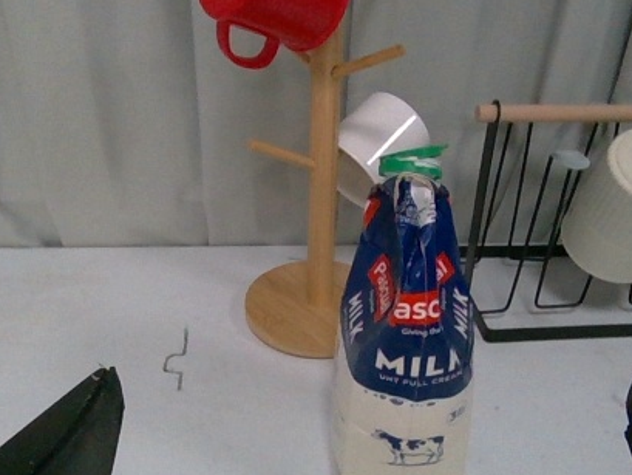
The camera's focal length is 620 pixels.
end effector lateral offset to the milk ... Right: 3.7 cm.
the milk depth estimate ... 28.0 cm.
